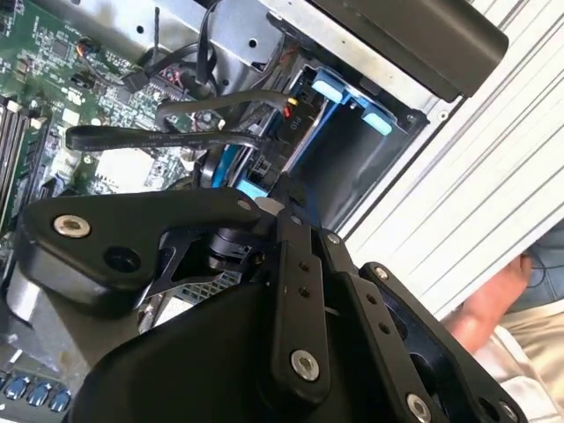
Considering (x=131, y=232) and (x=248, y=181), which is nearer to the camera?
(x=131, y=232)

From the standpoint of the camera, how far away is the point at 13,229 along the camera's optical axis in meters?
0.362

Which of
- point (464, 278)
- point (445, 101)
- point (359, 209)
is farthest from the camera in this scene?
point (464, 278)

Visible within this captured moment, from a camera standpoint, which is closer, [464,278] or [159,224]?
[159,224]

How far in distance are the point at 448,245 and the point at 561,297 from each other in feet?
1.271

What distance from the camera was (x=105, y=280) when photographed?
0.211 feet

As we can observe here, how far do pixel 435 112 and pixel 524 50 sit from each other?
0.218 m

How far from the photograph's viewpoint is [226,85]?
0.317 metres

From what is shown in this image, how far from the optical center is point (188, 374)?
0.197 feet

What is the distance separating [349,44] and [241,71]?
17.9 cm

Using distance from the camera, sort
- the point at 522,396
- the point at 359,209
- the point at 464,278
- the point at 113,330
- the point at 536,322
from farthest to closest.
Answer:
the point at 536,322, the point at 522,396, the point at 464,278, the point at 359,209, the point at 113,330

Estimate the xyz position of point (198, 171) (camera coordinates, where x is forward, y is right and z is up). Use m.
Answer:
(0.263, -0.062, 0.030)

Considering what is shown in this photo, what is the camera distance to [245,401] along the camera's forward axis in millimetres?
61

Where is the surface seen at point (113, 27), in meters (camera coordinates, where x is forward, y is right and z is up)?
(0.293, -0.142, 0.156)

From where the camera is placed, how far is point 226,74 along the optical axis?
0.312 meters

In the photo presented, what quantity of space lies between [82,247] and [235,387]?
0.039 meters

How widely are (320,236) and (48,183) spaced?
33.4cm

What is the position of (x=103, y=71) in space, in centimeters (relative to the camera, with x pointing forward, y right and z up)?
(29.9, -15.3, 12.0)

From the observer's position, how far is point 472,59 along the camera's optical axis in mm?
156

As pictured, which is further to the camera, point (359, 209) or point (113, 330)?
point (359, 209)

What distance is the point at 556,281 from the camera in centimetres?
61.9

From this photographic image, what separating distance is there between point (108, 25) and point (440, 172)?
0.343 metres

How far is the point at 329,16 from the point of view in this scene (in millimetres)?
149
